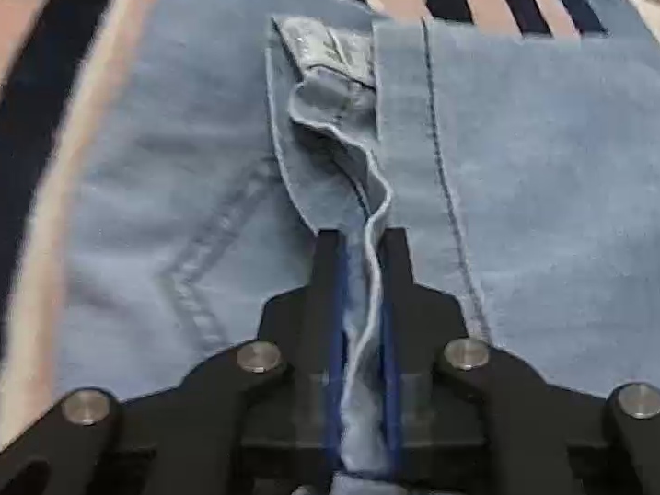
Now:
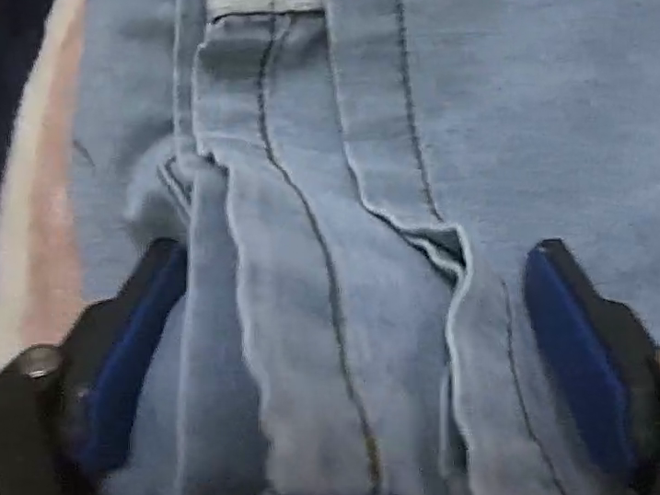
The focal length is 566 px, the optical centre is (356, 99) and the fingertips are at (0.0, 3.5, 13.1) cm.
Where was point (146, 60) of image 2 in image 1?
[161, 170]
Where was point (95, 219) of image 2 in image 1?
[102, 307]
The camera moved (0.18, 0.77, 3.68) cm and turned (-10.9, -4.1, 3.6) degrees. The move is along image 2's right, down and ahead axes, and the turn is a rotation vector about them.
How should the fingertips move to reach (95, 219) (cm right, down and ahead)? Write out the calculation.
Same point in image 1: (102, 307)
Lens distortion: too large to triangulate
Depth by eye ≈ 11.4 cm
Right of the camera ≈ -5.8 cm
Down from the camera ≈ 2.7 cm
Offset = (right, down, depth) - fingertips = (-5.8, 2.7, 11.4) - (0.0, 3.5, 13.1) = (-5.8, -0.8, -1.7) cm
If I closed now, would that point be between the fingertips? no
